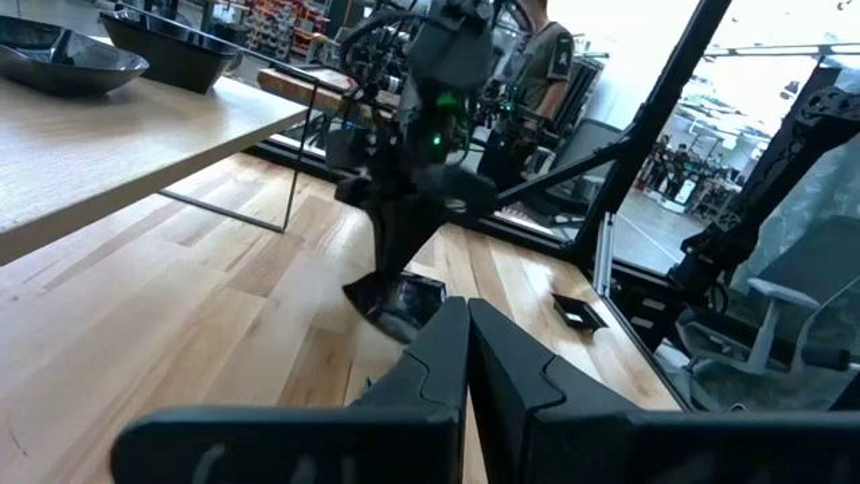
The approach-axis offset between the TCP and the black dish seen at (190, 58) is 0.268m.
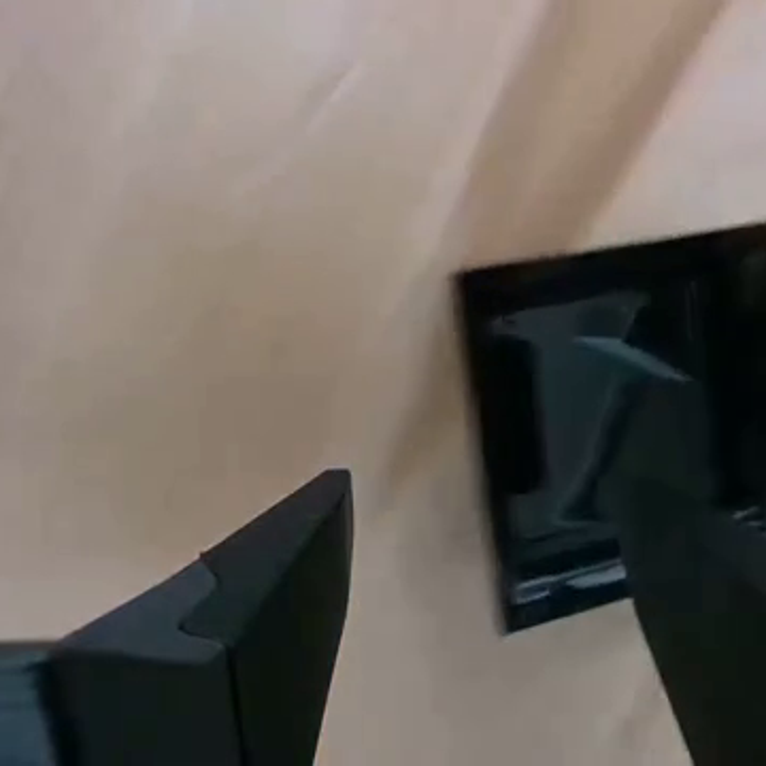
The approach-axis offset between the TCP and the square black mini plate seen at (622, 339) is 0.030m.
